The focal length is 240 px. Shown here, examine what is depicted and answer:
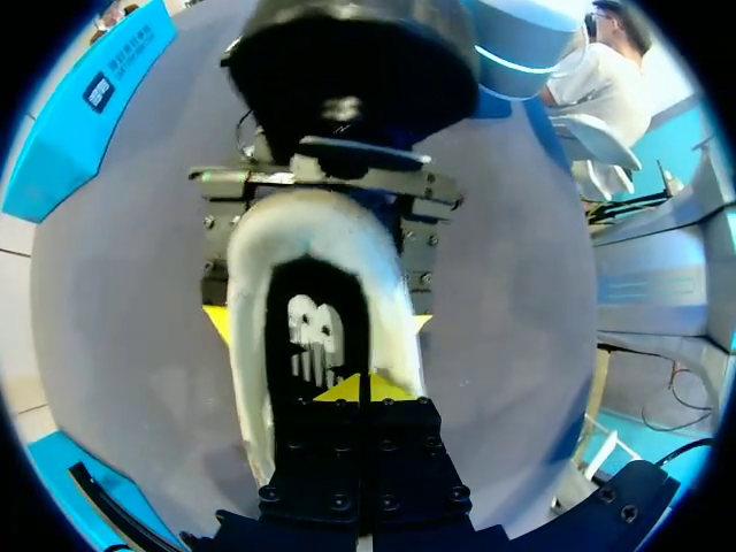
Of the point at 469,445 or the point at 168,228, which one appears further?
the point at 469,445

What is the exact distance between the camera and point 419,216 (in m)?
0.111

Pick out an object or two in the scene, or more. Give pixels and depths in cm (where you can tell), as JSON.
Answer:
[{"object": "black insole", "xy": [316, 334], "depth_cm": 12.8}, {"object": "shoe", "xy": [258, 288]}]

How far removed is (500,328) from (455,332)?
47 millimetres

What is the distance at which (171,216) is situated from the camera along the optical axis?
0.154m

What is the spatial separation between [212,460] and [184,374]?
88 mm

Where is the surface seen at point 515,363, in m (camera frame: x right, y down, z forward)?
(0.140, 0.077, 0.188)

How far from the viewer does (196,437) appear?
0.143 metres

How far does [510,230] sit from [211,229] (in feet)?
0.759

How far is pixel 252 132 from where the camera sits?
0.169 meters

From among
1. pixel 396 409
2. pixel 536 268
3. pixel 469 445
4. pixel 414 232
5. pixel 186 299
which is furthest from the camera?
pixel 536 268

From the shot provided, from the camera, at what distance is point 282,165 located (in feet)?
0.313

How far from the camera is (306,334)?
0.417 feet

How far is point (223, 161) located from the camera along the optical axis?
164 millimetres

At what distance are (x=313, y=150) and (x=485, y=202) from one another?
16.9 centimetres

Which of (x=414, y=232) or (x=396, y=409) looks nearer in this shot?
(x=396, y=409)

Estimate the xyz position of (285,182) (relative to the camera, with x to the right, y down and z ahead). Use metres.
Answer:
(-0.035, -0.044, 0.096)

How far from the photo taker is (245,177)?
0.297ft
